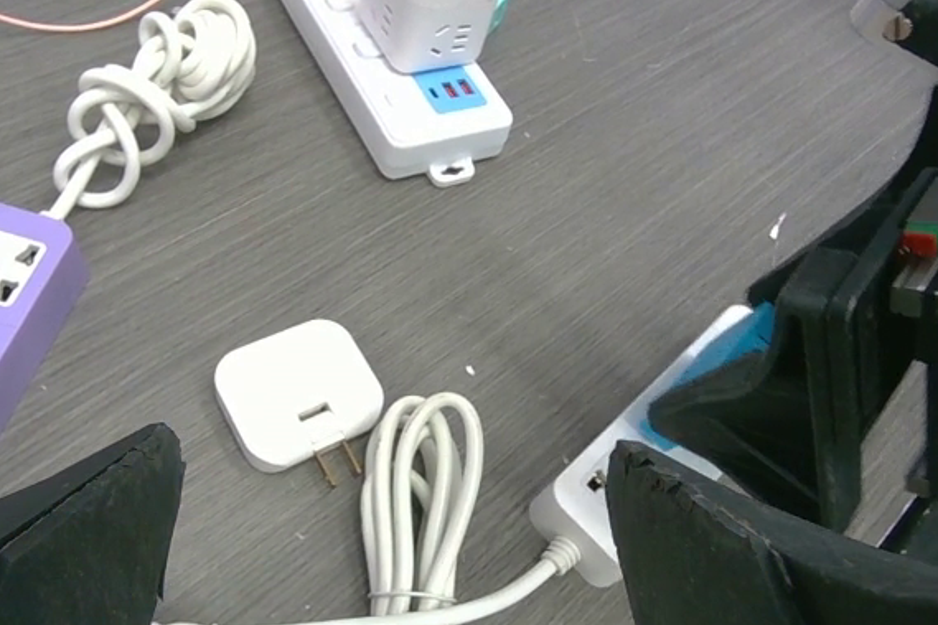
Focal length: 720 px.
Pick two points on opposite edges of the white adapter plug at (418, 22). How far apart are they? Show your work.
Actual span ≈ 7.2 cm
Opposite edges: (361, 22), (490, 22)
Apparent span = 490 - 361 = 129 px
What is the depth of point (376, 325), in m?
0.35
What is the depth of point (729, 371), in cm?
23.1
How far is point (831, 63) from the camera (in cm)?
53.6
